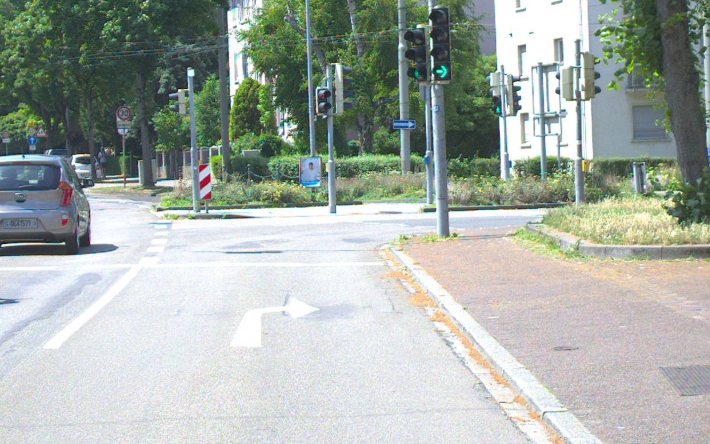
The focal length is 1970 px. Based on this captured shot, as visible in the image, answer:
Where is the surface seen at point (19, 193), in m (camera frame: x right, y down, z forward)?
(-4.82, -0.41, 28.23)

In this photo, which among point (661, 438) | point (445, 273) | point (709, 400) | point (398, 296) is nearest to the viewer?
point (661, 438)

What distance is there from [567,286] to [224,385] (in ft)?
24.7

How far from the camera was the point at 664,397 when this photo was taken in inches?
460

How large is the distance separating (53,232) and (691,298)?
1289 centimetres

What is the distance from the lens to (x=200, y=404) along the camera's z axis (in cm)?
1198

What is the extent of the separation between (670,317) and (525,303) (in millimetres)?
2422

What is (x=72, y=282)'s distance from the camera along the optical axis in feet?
75.9

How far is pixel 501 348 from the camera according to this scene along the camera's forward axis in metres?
14.7

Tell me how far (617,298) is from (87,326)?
4.76 metres

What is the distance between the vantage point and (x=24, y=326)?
17370 mm

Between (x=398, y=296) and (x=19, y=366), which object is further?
(x=398, y=296)

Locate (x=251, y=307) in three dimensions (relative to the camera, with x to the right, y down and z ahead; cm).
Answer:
(-101, 83, 1920)

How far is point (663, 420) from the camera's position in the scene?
10.9m

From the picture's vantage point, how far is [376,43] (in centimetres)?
7452

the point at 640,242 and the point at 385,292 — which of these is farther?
the point at 640,242

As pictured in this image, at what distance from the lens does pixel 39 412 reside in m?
11.7

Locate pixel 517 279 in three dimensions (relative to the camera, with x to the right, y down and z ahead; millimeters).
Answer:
(1760, 615, 21316)

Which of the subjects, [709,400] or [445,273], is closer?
[709,400]

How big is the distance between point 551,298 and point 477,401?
6.42 m

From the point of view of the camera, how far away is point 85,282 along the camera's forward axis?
75.3 ft

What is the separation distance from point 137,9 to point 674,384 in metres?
65.0

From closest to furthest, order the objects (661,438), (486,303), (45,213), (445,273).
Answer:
1. (661,438)
2. (486,303)
3. (445,273)
4. (45,213)
